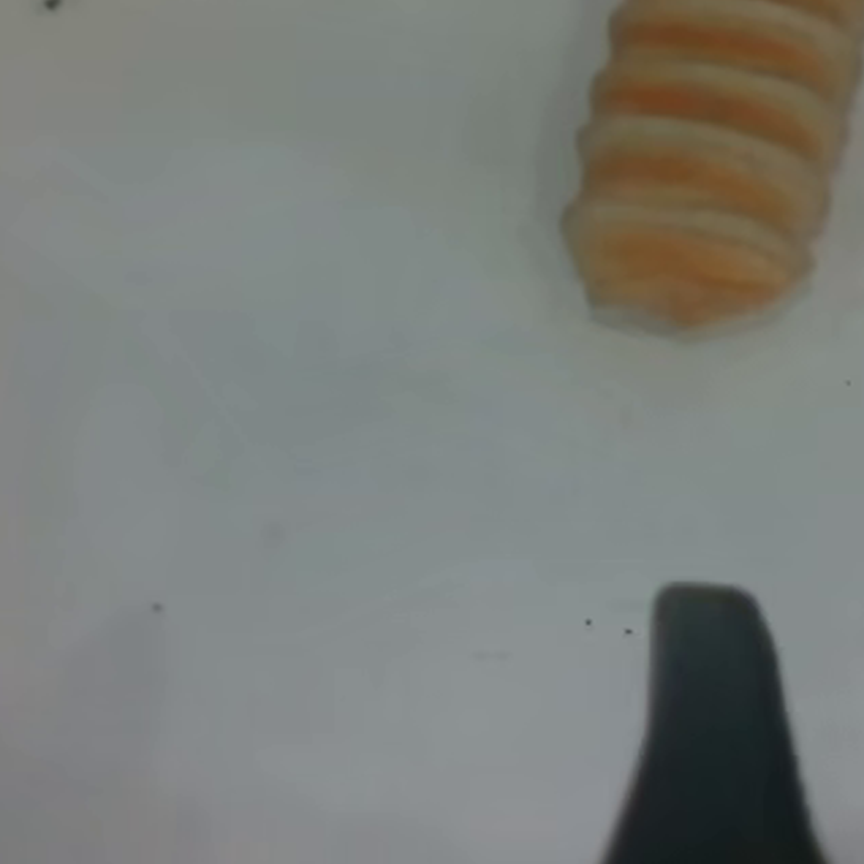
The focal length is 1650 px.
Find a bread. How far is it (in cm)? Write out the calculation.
Location: (737, 31)
Opposite edges: (612, 28), (855, 86)
Size in the image = √((855 − 612)² + (86 − 28)²) = 250 px
Physical size ≈ 6.2 cm
Depth = focal length × physical size ÷ size in the image = 1650 × 6.2 ÷ 250 = 40.9 cm
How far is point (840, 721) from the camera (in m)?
0.392
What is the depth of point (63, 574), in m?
0.420
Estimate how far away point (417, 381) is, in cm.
42.8
